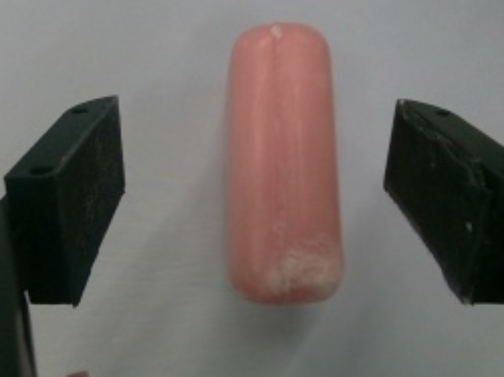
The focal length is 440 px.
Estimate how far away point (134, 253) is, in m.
0.157
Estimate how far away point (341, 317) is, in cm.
15.3
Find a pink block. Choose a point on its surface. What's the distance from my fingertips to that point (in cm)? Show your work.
Where the fingertips would meet: at (247, 120), depth ≈ 10.8 cm
Pink block: at (285, 250), depth ≈ 10.7 cm
Forward = object depth - fingertip depth = 10.7 - 10.8 = -0.1 cm
Right of the fingertips ≈ 0.9 cm
Down from the fingertips ≈ 3.2 cm
Distance = √(forward² + right² + down²) = √((-0.1)² + 0.9² + 3.2²) = 3.3 cm
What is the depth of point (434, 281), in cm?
15.8
